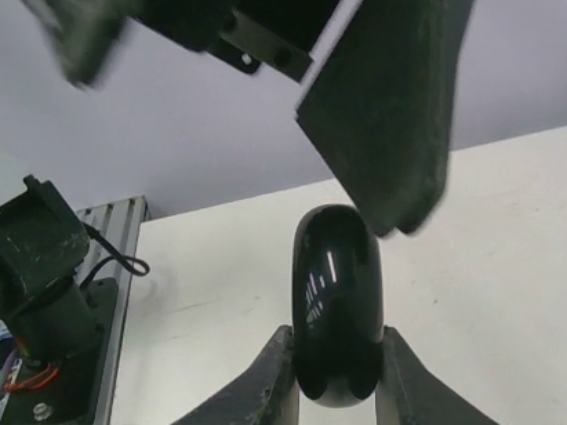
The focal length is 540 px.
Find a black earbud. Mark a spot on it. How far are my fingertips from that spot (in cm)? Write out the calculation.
Where the fingertips would meet: pixel (340, 338), depth: about 14.9 cm
Black earbud: pixel (335, 273), depth: about 12.2 cm
Forward = object depth - fingertip depth = 12.2 - 14.9 = -2.7 cm
Right of the fingertips: about -0.1 cm
Down from the fingertips: about -1.8 cm
Straight-line distance = sqrt(forward^2 + right^2 + down^2) = sqrt((-2.7)^2 + (-0.1)^2 + (-1.8)^2) = 3.2 cm
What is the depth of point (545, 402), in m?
0.357
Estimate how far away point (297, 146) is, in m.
0.747
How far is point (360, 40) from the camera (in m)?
0.138
